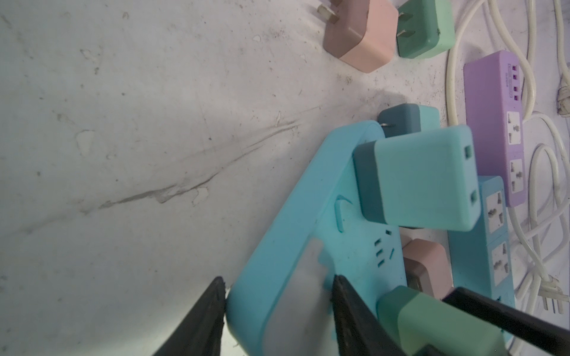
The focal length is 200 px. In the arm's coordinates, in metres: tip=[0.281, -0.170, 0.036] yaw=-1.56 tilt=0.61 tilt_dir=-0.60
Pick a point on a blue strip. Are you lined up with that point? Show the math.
Blue strip: at (493, 234)
Going straight down, the gripper lands at: (279, 291)
Offset right in the image ≈ 0.233 m
Offset up in the image ≈ -0.002 m
Image right, in the arm's axes = (cos(yaw), sin(yaw)) = (cos(-1.56), sin(-1.56)) = (0.011, -1.000)
Image up, in the arm's axes = (-sin(yaw), cos(yaw)) = (1.000, 0.011)
Move = offset right × image right + offset up × image up = 0.233 × (0.011, -1.000) + (-0.002) × (1.000, 0.011) = (0.001, -0.233) m
Target = tip + move = (0.281, -0.170) + (0.001, -0.233) = (0.282, -0.403) m
Distance to move = √(0.001² + (-0.233)²) = 0.233 m
Lined up (within 0.02 m)? 0.233 ≥ 0.02, so no
